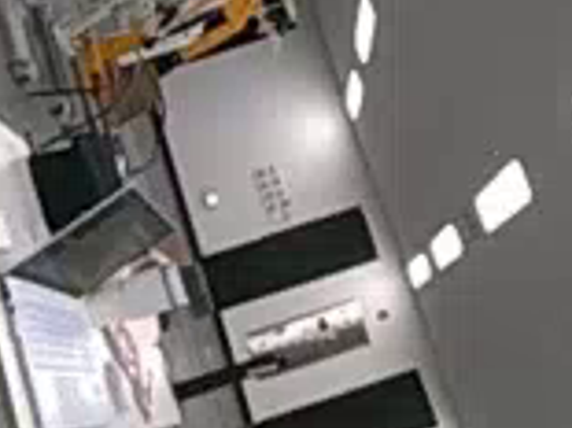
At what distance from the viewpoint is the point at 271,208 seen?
334.64 inches

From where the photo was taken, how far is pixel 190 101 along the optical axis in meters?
8.381

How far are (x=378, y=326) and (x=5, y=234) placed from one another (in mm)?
7889

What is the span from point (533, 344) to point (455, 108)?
181.8 cm

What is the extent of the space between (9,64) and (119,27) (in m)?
2.175

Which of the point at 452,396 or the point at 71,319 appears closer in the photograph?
the point at 71,319

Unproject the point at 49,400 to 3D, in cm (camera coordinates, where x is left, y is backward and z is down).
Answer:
(34.9, -119.6, 27.5)

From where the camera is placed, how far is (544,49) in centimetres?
405.0

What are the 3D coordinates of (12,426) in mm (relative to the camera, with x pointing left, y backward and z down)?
(361, -1071, 280)

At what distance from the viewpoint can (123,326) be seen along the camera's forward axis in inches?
68.76

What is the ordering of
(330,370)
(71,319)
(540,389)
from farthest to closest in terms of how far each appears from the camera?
(330,370) → (540,389) → (71,319)

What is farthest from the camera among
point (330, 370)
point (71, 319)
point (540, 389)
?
point (330, 370)

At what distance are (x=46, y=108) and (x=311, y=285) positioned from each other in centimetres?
442.2

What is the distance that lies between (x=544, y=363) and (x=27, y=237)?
506.8 cm

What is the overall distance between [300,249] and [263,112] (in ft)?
4.955

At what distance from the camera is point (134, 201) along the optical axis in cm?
125.5

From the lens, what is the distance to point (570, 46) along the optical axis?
3.766 m

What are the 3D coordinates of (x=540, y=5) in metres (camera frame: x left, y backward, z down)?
(-1.259, -3.915, -1.034)

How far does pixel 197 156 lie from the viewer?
8407 millimetres

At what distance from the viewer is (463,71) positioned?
17.733 ft

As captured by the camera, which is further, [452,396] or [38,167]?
[452,396]

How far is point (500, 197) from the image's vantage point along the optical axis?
216.98 inches

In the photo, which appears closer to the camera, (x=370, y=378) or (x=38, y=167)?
(x=38, y=167)
